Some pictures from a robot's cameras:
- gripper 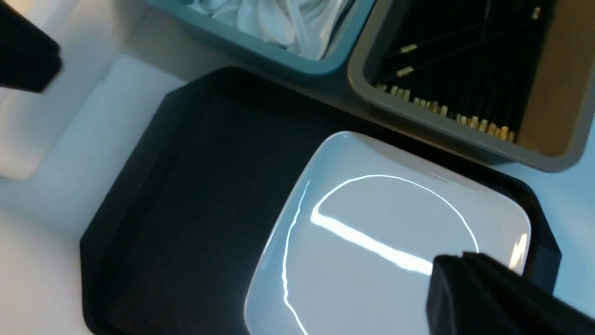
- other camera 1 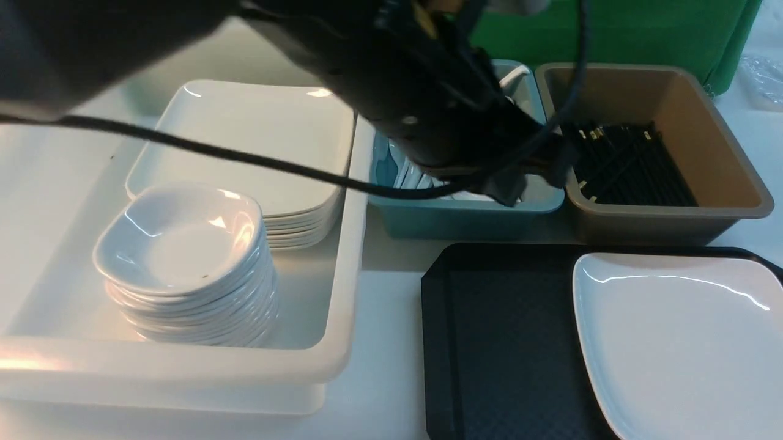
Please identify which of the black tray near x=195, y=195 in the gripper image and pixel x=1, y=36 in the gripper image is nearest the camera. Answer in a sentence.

I'd say pixel x=1, y=36 in the gripper image.

